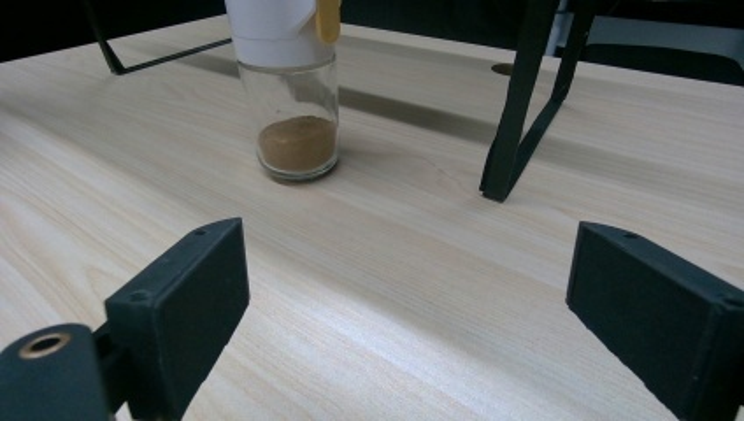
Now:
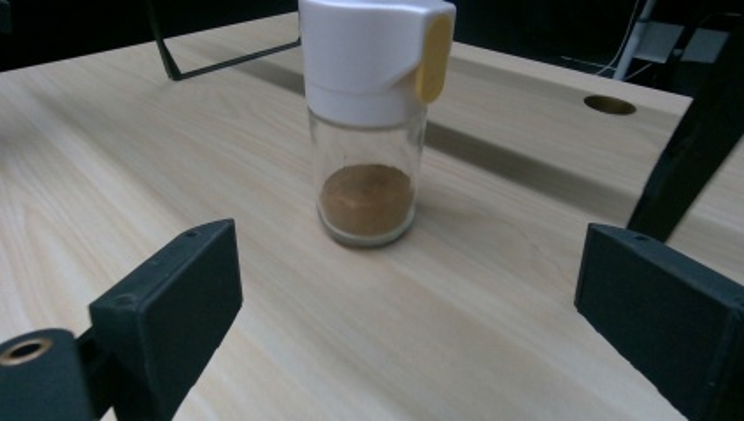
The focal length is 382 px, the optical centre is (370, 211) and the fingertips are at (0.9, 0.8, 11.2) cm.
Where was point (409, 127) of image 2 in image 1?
[321, 69]
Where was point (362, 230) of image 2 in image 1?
[294, 166]
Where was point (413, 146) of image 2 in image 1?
[327, 86]
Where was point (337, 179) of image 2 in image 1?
[272, 128]
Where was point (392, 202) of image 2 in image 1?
[316, 136]
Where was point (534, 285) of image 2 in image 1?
[439, 195]
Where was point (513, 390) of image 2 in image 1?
[423, 263]
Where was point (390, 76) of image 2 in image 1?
[296, 22]
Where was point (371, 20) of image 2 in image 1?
out of view
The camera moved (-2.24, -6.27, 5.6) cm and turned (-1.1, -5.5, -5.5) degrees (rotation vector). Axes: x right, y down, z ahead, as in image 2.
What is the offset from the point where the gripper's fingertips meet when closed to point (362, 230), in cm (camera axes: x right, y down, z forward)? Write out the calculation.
Match in image 1: (294, 166)
Lens distortion: small
With the camera's turn undone = (294, 166) rotated by (1.1, 5.5, 5.5) degrees = (336, 154)
Parallax in y = 154 - 230 = -76 px
Pixels from centre = 154 - 211 = -57 px
Depth = (focal length · move down - pixels from centre · move ahead) / parallax = (382 · (-6.27) - (-57) · 5.6) / (-76) = (-2395.14 - (-319.2)) / (-76) = -2075.94 / (-76) = 27.3 cm
Right of the camera = (x - centre x) · depth / focal length = (362 - 370) · 27.3 / 382 = -0.6 cm
Down from the camera = (y - centre y) · depth / focal length = (230 - 211) · 27.3 / 382 = 1.4 cm
From the fingertips = (right, down, depth) - fingertips = (-0.6, 1.4, 27.3) - (0.9, 0.8, 11.2) = (-1.5, 0.6, 16.1) cm
Between the fingers? no
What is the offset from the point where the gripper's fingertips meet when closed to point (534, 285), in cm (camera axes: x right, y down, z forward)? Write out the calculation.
Match in image 1: (439, 195)
Lens distortion: small
With the camera's turn undone = (439, 195) rotated by (1.1, 5.5, 5.5) degrees = (479, 196)
Parallax in y = 196 - 285 = -89 px
Pixels from centre = 196 - 211 = -15 px
Depth = (focal length · move down - pixels from centre · move ahead) / parallax = (382 · (-6.27) - (-15) · 5.6) / (-89) = (-2395.14 - (-84)) / (-89) = -2311.14 / (-89) = 26.0 cm
Right of the camera = (x - centre x) · depth / focal length = (534 - 370) · 26.0 / 382 = 11.2 cm
Down from the camera = (y - centre y) · depth / focal length = (285 - 211) · 26.0 / 382 = 5.0 cm
From the fingertips = (right, down, depth) - fingertips = (11.2, 5.0, 26.0) - (0.9, 0.8, 11.2) = (10.3, 4.2, 14.8) cm
Between the fingers? no
